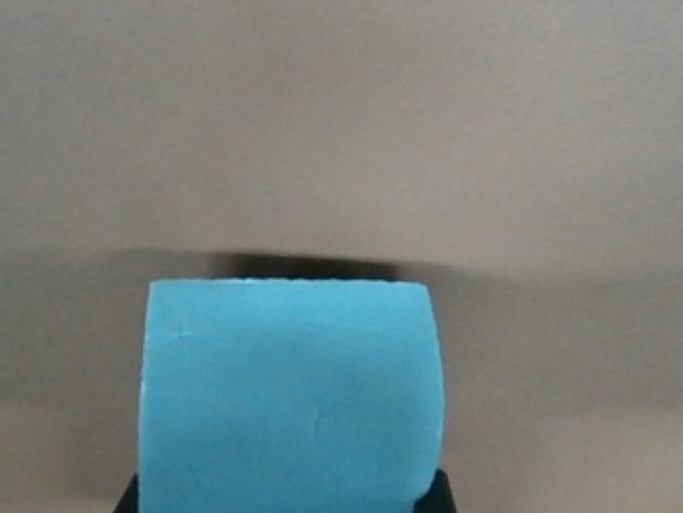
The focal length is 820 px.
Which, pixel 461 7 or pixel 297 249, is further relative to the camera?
pixel 297 249

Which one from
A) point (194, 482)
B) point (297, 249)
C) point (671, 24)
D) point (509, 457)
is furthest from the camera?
point (509, 457)

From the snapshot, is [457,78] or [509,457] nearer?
[457,78]

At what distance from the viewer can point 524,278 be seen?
0.188m

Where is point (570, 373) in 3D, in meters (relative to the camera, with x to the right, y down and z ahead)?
(0.056, 0.028, 0.201)

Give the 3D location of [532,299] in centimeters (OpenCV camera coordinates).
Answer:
(4.5, 1.0, 19.1)

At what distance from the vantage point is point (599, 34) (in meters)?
0.160

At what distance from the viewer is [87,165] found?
178 millimetres

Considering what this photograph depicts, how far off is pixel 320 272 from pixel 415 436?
0.182ft

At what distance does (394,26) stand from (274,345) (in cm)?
6.7

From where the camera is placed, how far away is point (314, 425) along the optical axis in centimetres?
14.1

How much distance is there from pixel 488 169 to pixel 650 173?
0.114 ft

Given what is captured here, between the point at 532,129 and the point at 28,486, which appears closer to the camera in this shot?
the point at 532,129

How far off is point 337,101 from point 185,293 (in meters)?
0.051

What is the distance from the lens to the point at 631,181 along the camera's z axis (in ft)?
0.574

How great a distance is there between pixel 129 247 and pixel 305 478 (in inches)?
2.99

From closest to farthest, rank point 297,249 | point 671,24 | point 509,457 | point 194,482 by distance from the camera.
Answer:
point 194,482, point 671,24, point 297,249, point 509,457

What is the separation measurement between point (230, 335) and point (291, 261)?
0.043 meters

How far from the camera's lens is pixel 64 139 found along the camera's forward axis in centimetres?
17.5

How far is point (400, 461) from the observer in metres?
0.142

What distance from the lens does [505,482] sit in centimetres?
21.9

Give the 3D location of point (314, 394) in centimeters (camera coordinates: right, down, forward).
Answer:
(-0.5, 2.4, 14.3)

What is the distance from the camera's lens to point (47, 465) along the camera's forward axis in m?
0.222
